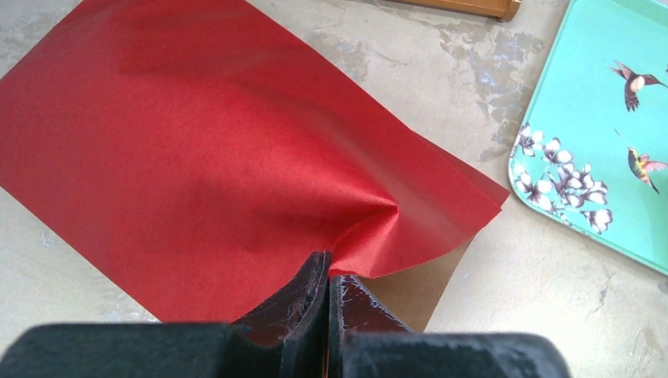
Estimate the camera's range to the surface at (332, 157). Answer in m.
around 0.231 metres
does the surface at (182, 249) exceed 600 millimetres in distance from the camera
no
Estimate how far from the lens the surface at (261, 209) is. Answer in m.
around 0.236 metres
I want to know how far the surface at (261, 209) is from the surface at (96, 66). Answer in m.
around 0.178 metres
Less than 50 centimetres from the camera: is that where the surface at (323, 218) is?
yes
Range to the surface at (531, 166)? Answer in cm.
around 39.0 centimetres
